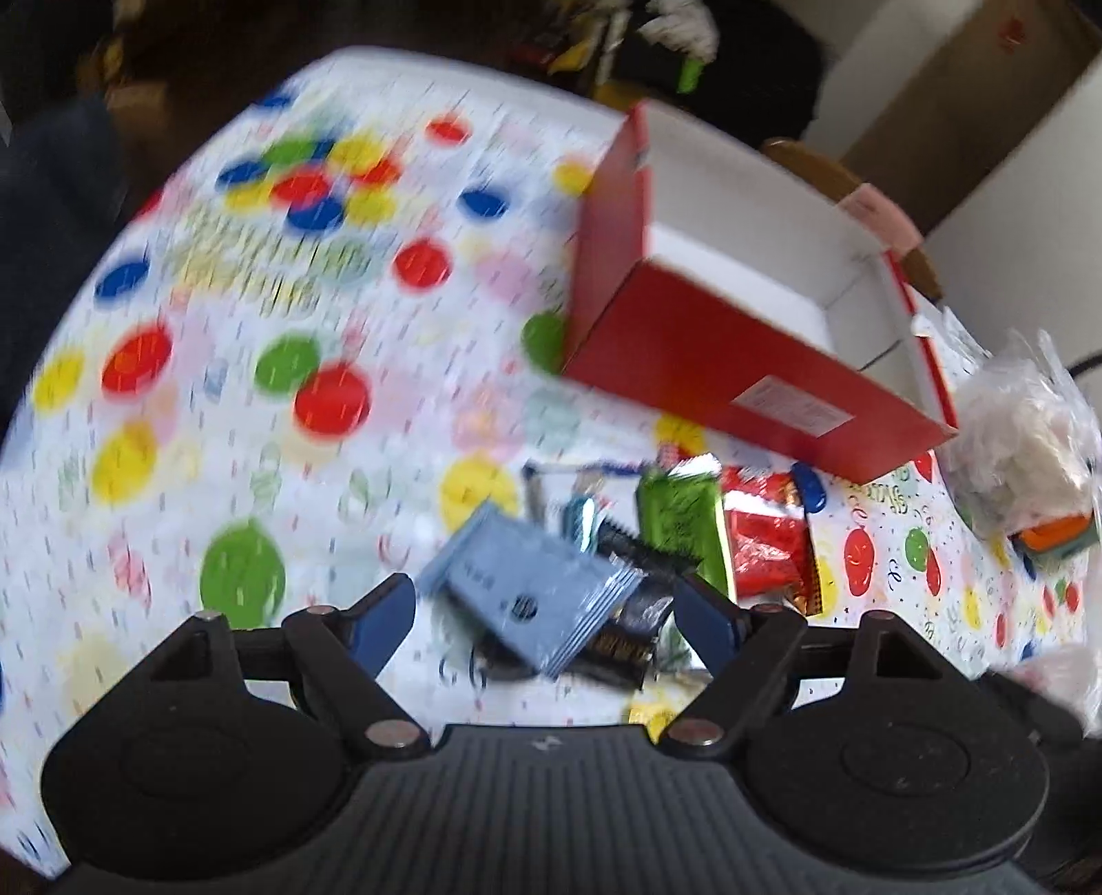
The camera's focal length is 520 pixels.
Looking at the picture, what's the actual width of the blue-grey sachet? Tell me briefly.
The width of the blue-grey sachet is 5.5 cm.
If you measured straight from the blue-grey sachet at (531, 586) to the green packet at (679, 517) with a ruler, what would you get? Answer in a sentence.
The direct distance between the blue-grey sachet and the green packet works out to 9.7 cm.
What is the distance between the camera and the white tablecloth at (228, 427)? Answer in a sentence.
The range from the camera to the white tablecloth is 23.2 cm.
